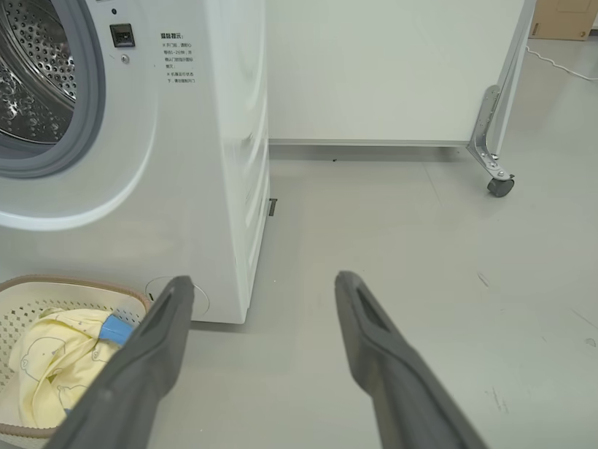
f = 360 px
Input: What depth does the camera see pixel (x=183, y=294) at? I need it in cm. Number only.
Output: 9
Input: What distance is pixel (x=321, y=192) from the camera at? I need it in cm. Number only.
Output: 100
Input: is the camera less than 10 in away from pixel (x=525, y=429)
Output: No
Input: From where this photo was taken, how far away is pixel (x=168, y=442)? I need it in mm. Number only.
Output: 476
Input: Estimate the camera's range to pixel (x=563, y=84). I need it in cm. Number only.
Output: 175
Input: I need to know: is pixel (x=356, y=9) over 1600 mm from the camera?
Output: No
